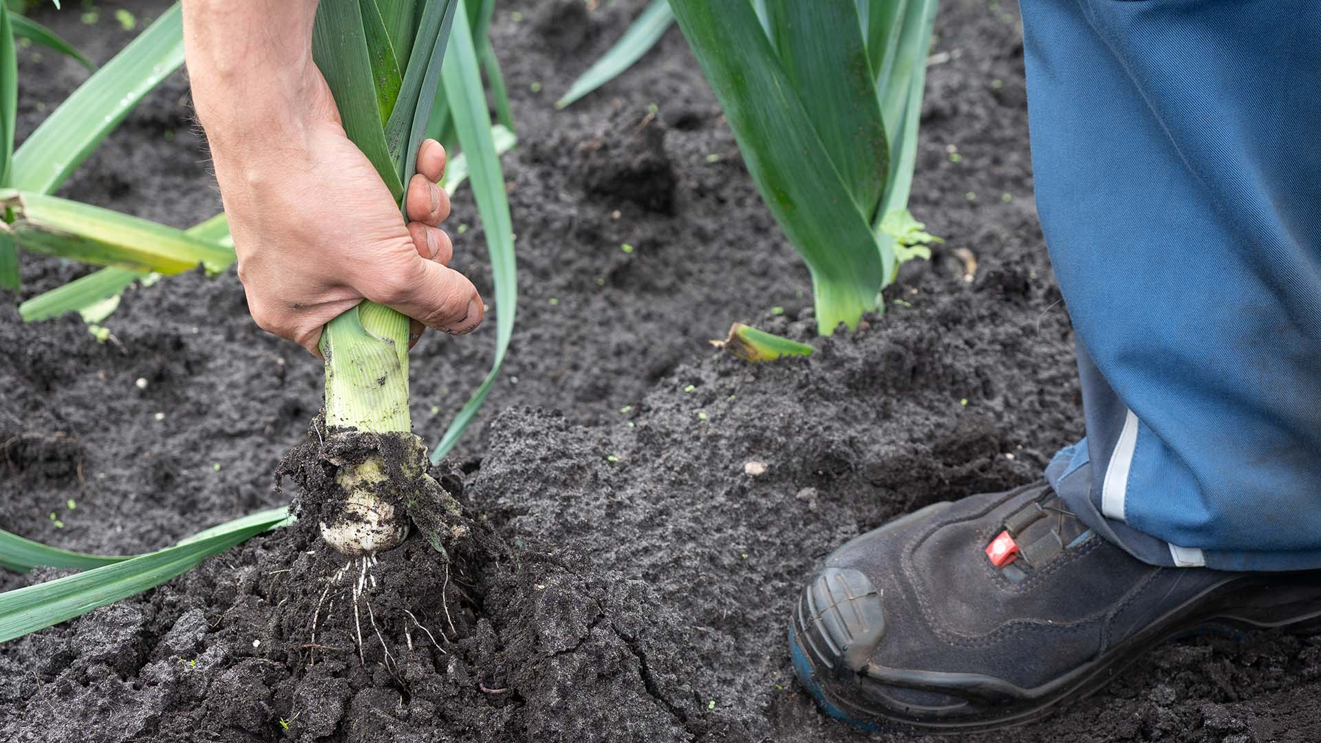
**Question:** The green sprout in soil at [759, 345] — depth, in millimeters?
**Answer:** That's 620 mm.

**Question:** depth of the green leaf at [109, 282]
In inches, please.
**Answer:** It's about 28.8 in away.

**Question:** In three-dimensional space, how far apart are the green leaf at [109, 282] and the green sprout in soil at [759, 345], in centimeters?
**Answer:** ~37.8 cm

